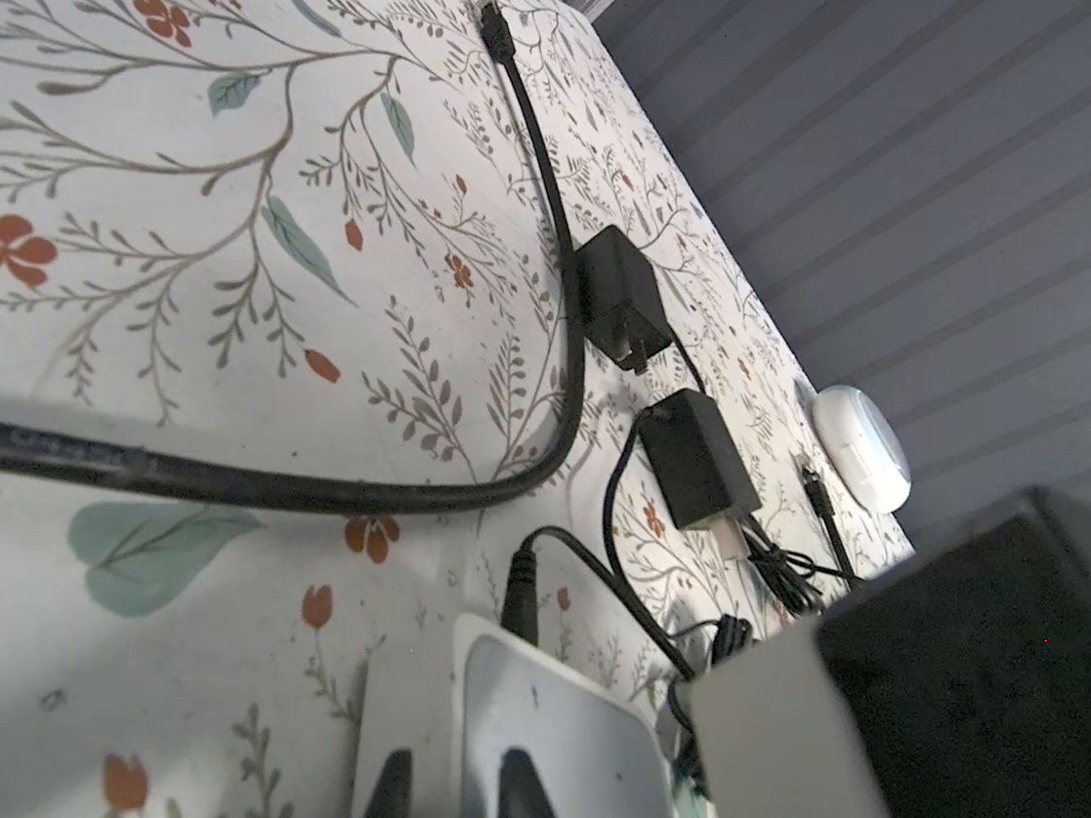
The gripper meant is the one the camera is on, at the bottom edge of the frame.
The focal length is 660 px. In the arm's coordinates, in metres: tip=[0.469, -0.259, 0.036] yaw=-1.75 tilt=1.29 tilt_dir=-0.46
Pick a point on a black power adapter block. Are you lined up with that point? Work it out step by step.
Black power adapter block: pixel (624, 318)
Going straight down, the gripper lands at: (452, 795)
Error right in the image ≈ 0.109 m
Error up in the image ≈ 0.184 m
Image right, in the arm's axes = (cos(yaw), sin(yaw)) = (cos(-1.75), sin(-1.75)) = (-0.178, -0.984)
Image up, in the arm's axes = (-sin(yaw), cos(yaw)) = (0.984, -0.178)
Move = error right × image right + error up × image up = 0.109 × (-0.178, -0.984) + 0.184 × (0.984, -0.178) = (0.162, -0.140) m
New position = tip + move = (0.469, -0.259) + (0.162, -0.140) = (0.631, -0.399) m
Length of the move = √(0.162² + (-0.140)²) = 0.214 m
Lined up (within 0.02 m)? 0.214 ≥ 0.02, so no
